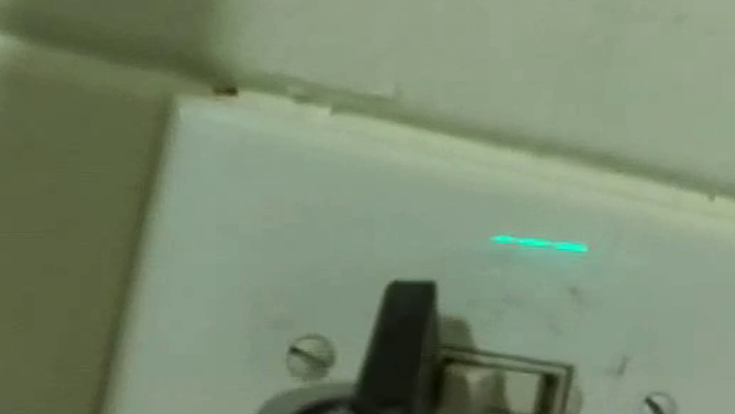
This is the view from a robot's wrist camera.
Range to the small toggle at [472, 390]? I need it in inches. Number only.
6.6

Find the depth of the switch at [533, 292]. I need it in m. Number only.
0.170

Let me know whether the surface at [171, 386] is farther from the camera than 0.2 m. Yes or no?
No.

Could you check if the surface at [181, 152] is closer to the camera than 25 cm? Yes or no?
Yes.

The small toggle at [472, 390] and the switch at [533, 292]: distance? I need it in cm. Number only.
1.9

